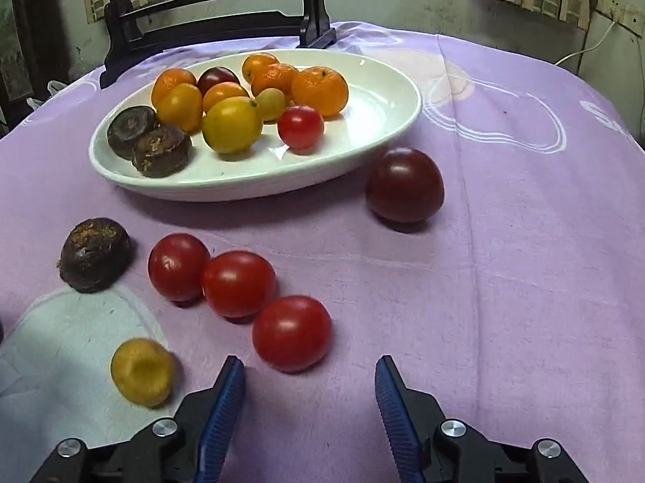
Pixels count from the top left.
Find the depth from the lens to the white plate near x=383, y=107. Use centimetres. 23.7 cm
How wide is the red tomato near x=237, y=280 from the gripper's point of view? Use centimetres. 3.1 cm
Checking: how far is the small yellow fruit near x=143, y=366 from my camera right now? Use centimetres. 11.2 cm
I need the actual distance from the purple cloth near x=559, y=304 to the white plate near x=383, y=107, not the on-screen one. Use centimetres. 19.2 cm
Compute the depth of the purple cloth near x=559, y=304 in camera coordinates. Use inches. 5.3 in
